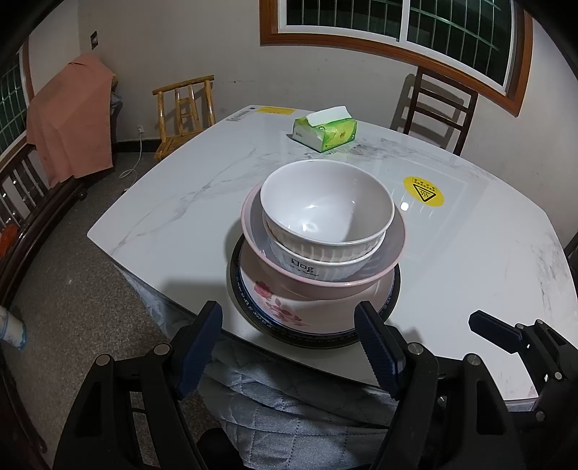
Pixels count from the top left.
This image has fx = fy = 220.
[request] Tell me the distance from the viewpoint to the yellow warning sticker at x=423, y=192.
[reply] 38.7 cm
[request] i need the depth for the marble table at x=180, y=201
[reply] 36.2 cm
[request] I want to know how far the white floral plate at x=274, y=304 is from the camera.
[reply] 22.0 cm
[request] distance from camera to the pink bowl at x=394, y=245?
[reply] 17.6 cm
[request] What depth does the camera see the dark chair at x=440, y=117 at?
[reply] 77.3 cm
[request] How much distance separates the camera from the dark-rimmed plate at x=235, y=278?
[reply] 22.5 cm
